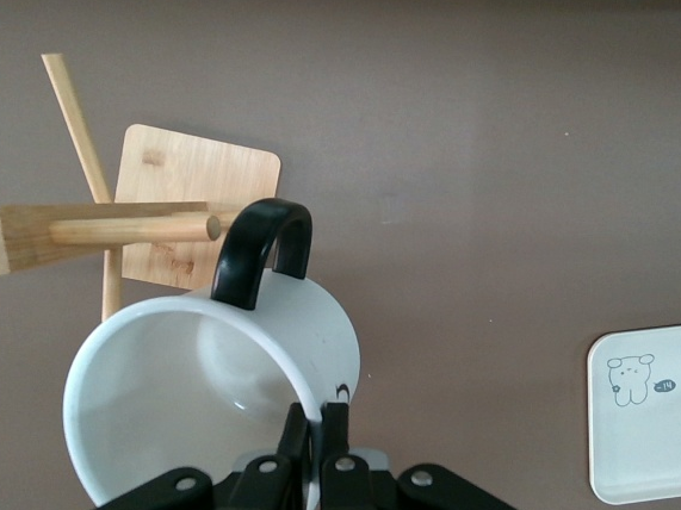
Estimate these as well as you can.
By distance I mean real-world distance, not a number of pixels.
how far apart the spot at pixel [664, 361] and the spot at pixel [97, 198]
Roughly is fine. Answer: 627 millimetres
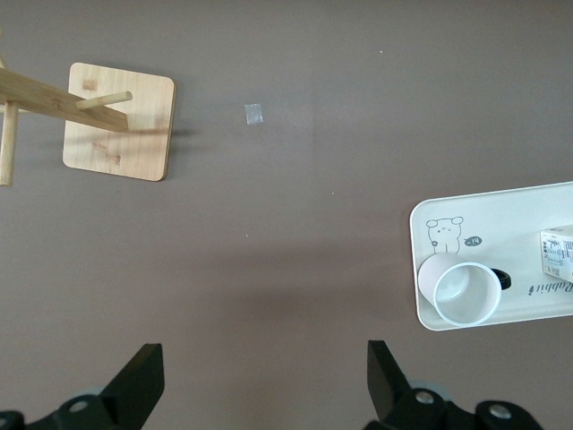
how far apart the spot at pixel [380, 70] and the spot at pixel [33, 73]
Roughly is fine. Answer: 535 millimetres
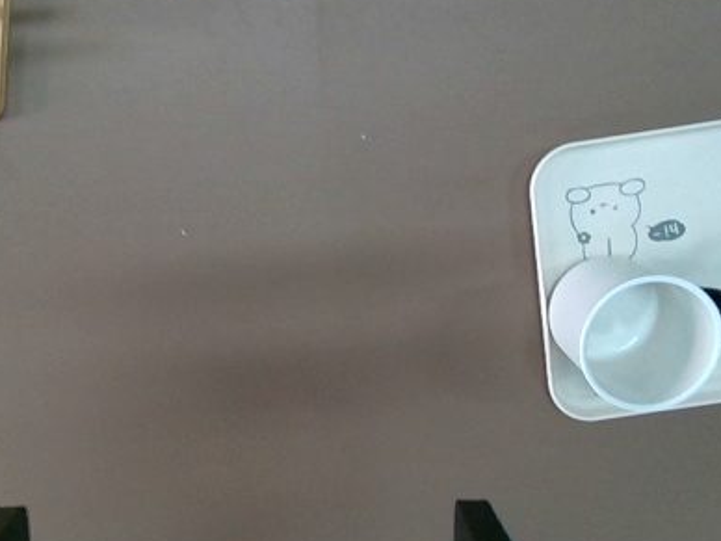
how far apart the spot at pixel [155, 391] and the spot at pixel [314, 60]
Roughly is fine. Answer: 285 millimetres
